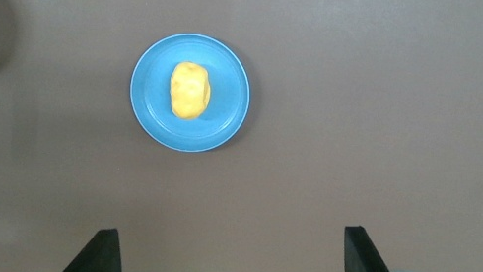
How far do I need to slide sideways to line up with the potato? [centimetres] Round it.
Just about 9 centimetres to the left.

What's the distance to the potato from the camera position? [centimetres] Round it.
59 centimetres.

As viewed from the wrist camera, by how much is the potato above or below the gripper's line? [centimetres] Round it.
Looks like 2 centimetres up.

